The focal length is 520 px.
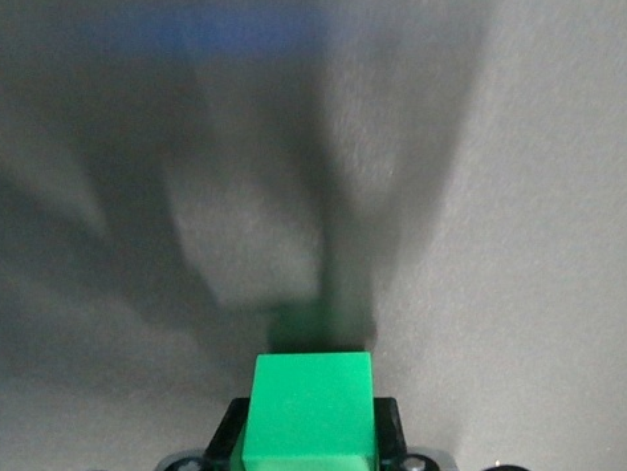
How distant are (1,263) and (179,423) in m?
0.085

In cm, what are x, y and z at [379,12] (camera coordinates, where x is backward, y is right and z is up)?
(-11.0, 1.4, 4.7)

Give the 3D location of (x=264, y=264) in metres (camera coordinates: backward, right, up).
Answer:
(-0.150, -0.014, -0.009)

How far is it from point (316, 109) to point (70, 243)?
7.7 centimetres

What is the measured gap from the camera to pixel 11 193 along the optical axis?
13.5 centimetres

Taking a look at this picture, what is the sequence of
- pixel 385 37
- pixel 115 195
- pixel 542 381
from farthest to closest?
pixel 542 381 > pixel 115 195 > pixel 385 37

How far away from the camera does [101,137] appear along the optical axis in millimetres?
127

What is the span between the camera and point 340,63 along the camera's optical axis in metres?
0.117

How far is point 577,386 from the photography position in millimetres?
188

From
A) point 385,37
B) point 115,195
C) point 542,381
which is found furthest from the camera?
point 542,381

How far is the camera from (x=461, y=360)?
0.177 meters

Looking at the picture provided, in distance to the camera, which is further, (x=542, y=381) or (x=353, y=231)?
(x=542, y=381)

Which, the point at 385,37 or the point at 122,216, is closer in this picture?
the point at 385,37

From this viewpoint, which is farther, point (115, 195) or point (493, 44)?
point (115, 195)

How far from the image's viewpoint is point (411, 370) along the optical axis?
17.9cm

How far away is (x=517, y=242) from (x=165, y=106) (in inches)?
4.03

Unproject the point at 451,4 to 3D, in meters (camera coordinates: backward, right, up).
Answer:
(-0.110, 0.030, 0.049)

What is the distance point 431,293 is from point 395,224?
1.18 inches

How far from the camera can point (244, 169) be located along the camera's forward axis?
0.132 m

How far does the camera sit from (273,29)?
0.372 ft

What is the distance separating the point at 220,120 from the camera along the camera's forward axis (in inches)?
4.92

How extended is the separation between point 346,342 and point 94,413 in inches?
3.78

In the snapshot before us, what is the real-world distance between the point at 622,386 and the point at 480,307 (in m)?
0.079
